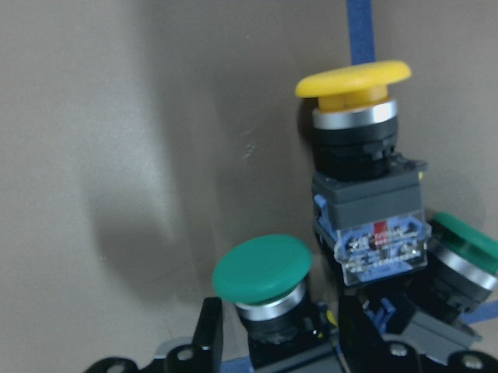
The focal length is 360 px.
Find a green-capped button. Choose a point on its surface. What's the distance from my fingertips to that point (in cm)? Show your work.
Where the fingertips would meet: pixel (279, 317), depth ≈ 16.0 cm
Green-capped button: pixel (263, 268), depth ≈ 13.2 cm
Forward = object depth − fingertip depth = 13.2 − 16.0 = -2.8 cm
Right of the fingertips ≈ -0.8 cm
Down from the fingertips ≈ -2.8 cm
Total distance = √(forward² + right² + down²) = √((-2.8)² + (-0.8)² + (-2.8)²) = 4.0 cm
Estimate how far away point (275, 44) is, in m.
0.140
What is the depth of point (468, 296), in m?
0.142
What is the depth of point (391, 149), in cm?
12.7
